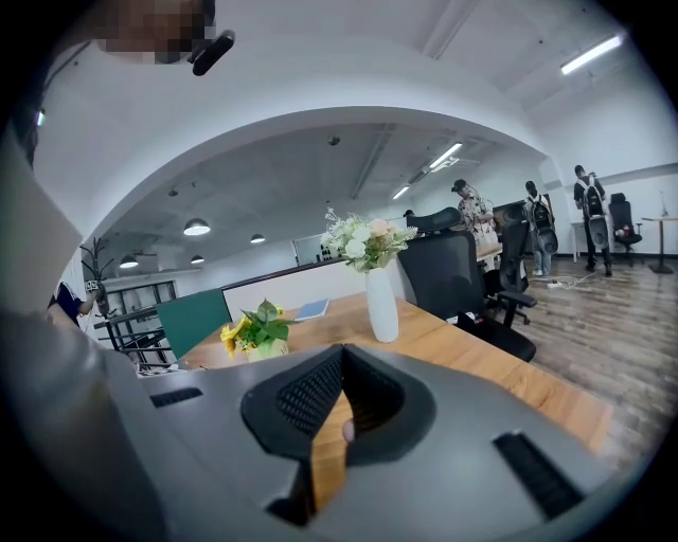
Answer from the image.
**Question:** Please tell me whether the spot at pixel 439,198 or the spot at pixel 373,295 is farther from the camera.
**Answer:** It's the spot at pixel 439,198.

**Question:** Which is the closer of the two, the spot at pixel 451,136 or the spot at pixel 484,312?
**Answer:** The spot at pixel 484,312 sits closer.

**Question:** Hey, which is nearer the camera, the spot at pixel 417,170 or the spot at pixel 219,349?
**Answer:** The spot at pixel 219,349 is nearer the lens.

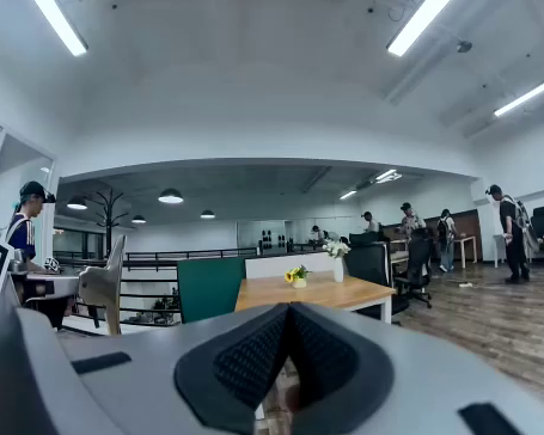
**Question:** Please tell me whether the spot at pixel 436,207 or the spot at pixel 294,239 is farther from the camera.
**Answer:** It's the spot at pixel 294,239.

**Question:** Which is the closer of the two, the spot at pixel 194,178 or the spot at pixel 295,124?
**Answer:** The spot at pixel 295,124 sits closer.

